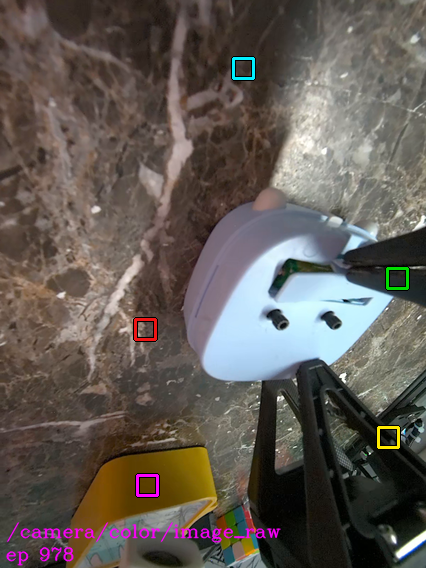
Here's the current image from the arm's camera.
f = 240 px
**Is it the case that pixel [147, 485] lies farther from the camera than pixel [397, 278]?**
Yes

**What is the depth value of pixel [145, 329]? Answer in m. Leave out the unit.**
0.14

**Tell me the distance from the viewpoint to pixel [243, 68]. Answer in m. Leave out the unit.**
0.08

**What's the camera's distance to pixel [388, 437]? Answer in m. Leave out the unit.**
0.12

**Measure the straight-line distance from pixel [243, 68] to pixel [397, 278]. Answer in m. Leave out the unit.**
0.09

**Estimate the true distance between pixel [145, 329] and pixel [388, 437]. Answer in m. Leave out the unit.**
0.13

